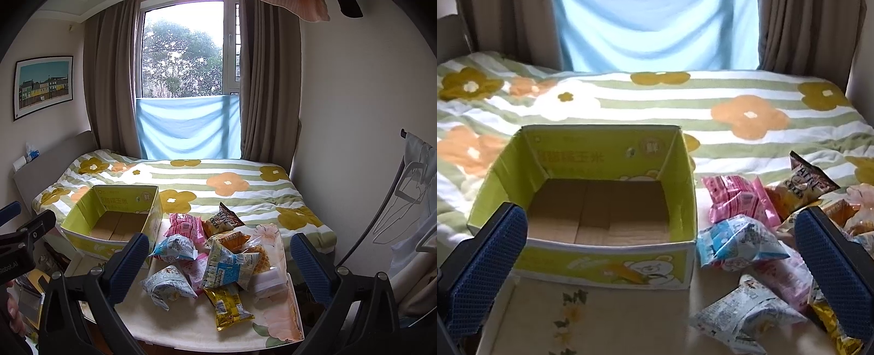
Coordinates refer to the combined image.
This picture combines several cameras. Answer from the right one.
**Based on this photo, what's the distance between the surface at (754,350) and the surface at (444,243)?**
approx 76.7 cm

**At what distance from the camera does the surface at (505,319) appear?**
Roughly 40.6 cm.

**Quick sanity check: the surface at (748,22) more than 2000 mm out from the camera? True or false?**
false

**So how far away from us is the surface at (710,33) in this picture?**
About 156.2 cm from the camera.

